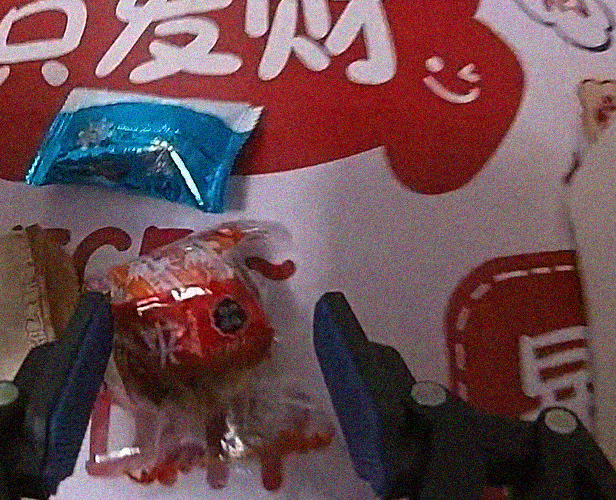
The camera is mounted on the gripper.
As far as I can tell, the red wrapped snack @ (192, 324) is 4.7 inches from the camera.
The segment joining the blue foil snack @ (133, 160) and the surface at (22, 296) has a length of 2.4 inches.
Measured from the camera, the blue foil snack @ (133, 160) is 5.9 inches away.
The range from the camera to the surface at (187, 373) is 4.7 inches.
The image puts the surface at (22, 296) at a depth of 5.2 inches.
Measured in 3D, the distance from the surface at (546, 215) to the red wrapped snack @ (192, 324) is 5.5 inches.
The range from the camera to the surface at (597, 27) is 8.6 inches.
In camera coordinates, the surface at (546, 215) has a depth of 6.8 inches.
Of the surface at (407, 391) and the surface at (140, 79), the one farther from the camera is the surface at (140, 79).
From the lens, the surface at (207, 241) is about 5.5 inches away.
